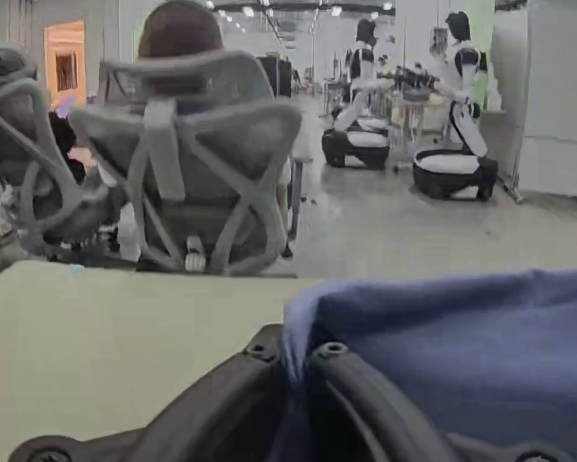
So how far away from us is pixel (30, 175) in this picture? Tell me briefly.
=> The scene depth at pixel (30, 175) is 992mm.
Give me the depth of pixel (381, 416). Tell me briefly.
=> Pixel (381, 416) appears at a camera distance of 70mm.
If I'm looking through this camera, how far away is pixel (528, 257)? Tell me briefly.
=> The image puts pixel (528, 257) at a depth of 1710mm.
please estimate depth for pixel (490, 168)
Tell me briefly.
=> The distance from the camera to pixel (490, 168) is 2377mm.
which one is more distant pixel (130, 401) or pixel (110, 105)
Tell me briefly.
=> For pixel (130, 401) versus pixel (110, 105), the deeper object is pixel (110, 105).
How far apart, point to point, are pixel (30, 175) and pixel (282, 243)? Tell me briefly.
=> Straight-line distance, pixel (30, 175) to pixel (282, 243): 938mm.
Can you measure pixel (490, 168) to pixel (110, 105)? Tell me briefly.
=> The distance from pixel (490, 168) to pixel (110, 105) is 2663mm.
